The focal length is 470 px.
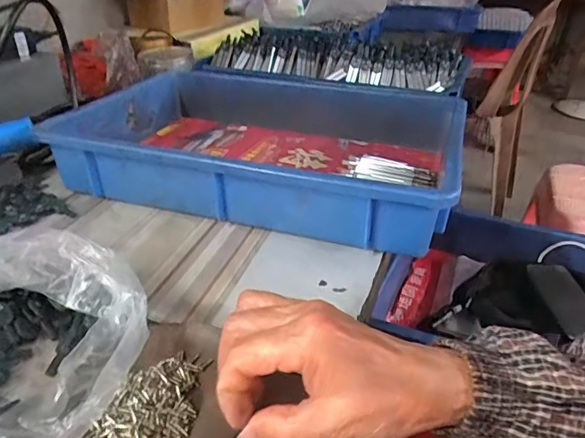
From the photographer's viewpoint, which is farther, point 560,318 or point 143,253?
point 560,318

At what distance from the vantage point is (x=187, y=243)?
17.63 inches

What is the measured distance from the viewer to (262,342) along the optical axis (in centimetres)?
23.0

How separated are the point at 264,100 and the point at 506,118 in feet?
4.024

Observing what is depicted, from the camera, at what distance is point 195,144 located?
2.158 feet

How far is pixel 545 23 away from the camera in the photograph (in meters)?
1.344

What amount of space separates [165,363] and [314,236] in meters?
0.203

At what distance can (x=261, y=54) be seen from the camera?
77.6cm

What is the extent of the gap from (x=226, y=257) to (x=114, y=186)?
161mm

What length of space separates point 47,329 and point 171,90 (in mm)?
467

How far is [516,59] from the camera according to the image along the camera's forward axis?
1436 mm

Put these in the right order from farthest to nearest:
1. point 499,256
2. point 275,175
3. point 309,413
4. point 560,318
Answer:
point 499,256, point 560,318, point 275,175, point 309,413

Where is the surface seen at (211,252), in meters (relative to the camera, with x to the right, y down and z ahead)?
(-0.076, 0.031, 0.440)

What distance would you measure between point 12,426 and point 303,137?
514mm

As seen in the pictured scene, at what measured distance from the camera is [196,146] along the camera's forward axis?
64.5 cm

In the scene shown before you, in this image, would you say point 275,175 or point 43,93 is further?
point 43,93

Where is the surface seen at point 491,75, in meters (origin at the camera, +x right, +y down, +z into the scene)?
(1.006, -0.724, 2.366)

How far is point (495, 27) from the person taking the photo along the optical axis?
183.2 cm

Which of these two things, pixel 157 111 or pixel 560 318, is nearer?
pixel 560 318

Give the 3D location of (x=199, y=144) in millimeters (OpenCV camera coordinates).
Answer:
(-131, -105, 659)

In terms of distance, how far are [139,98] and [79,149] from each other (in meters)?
0.191

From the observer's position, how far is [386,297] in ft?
1.881

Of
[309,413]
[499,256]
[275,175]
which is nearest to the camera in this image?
[309,413]
